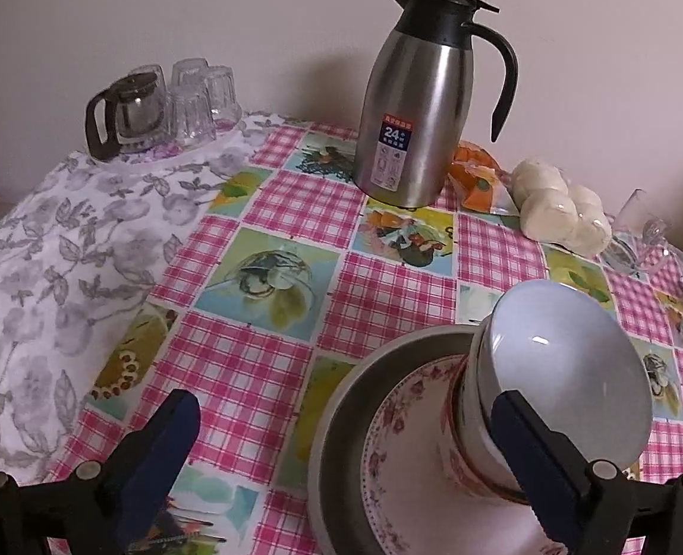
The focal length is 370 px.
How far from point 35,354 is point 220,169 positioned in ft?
1.093

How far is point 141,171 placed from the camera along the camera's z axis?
44.6 cm

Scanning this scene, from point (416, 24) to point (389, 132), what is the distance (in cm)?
13.1

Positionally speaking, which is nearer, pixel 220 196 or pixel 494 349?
pixel 494 349

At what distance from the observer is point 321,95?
1.870ft

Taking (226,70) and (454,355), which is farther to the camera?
(226,70)

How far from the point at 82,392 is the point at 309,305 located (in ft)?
0.740

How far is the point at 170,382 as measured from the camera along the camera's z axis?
0.876ft

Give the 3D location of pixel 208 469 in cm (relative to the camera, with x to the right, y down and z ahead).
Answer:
(-9.8, 13.9, 22.7)

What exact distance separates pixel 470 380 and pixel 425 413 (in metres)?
0.091

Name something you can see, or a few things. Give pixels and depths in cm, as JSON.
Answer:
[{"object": "steel basin", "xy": [339, 472], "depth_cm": 19.0}, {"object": "steel thermos jug", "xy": [422, 103], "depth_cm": 35.9}, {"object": "floral plate", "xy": [405, 483], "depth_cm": 20.6}, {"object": "pale blue bowl", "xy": [571, 359], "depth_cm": 18.2}]

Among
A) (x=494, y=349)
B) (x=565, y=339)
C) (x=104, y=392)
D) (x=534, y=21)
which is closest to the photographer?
(x=494, y=349)

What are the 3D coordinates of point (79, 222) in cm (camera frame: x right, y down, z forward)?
(-33.3, -7.3, 37.4)

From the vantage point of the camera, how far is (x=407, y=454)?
0.220 meters

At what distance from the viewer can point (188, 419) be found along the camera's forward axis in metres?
0.097

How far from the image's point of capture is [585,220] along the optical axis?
1.333ft

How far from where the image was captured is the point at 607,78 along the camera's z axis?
0.416m

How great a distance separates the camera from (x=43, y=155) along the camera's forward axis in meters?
0.752
